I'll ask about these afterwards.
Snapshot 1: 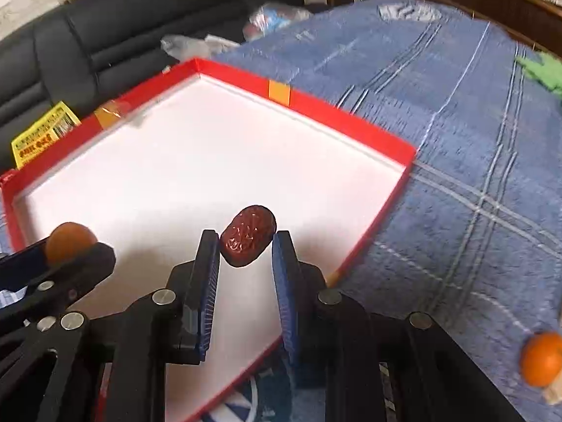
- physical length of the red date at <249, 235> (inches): 1.1
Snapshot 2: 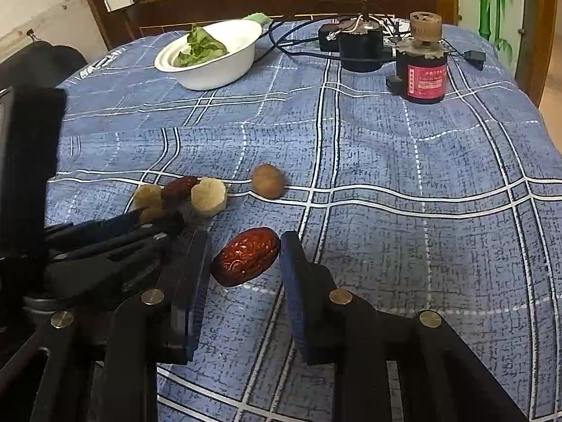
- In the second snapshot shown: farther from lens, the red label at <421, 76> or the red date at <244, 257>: red label
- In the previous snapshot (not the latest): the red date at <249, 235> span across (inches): 0.7
